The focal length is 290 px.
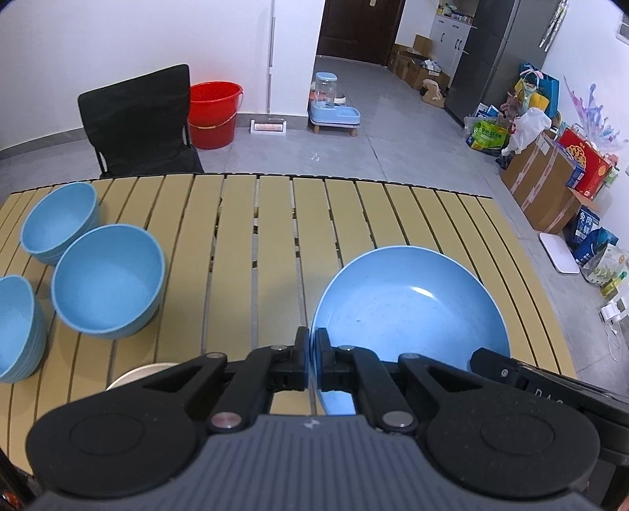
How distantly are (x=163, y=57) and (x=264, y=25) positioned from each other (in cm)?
57.2

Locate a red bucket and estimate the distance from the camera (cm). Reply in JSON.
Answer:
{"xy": [212, 114], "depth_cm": 120.6}

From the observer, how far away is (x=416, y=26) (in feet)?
8.981

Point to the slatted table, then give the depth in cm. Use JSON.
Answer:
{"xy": [275, 243], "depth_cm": 41.8}

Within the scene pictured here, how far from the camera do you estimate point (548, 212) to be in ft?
4.399

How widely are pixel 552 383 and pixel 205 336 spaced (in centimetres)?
34.4

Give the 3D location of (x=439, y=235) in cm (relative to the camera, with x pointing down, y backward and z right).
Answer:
(-5.1, -48.3, 21.2)

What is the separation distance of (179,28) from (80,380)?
1.613 m

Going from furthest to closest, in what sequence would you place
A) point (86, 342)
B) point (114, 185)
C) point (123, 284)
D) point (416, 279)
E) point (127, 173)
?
point (127, 173)
point (114, 185)
point (123, 284)
point (86, 342)
point (416, 279)

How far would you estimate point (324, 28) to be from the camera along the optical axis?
9.022ft

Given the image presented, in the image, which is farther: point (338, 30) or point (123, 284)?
point (338, 30)

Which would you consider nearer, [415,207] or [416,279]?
[416,279]

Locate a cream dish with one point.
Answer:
[136, 375]

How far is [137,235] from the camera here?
0.311 metres

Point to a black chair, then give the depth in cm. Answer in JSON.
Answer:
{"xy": [138, 122], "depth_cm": 69.9}

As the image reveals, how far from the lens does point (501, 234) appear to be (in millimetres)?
523

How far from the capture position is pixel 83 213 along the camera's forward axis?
0.362m

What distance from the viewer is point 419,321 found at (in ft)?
0.650

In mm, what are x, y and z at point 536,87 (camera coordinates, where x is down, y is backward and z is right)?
(-1345, -1460, 1659)

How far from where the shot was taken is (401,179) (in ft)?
4.802

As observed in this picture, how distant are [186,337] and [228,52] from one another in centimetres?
151.2
